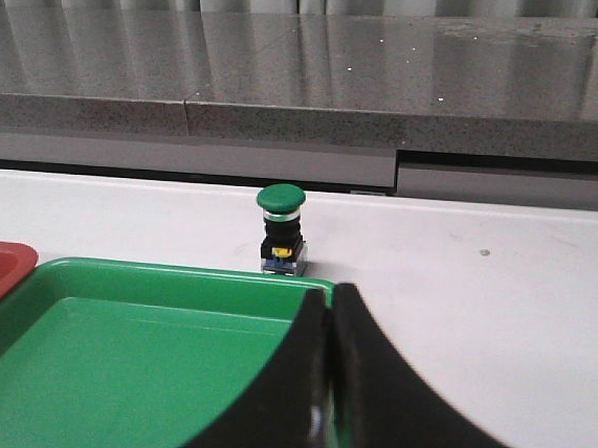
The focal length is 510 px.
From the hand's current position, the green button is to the left.
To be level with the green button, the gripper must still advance 10 in.
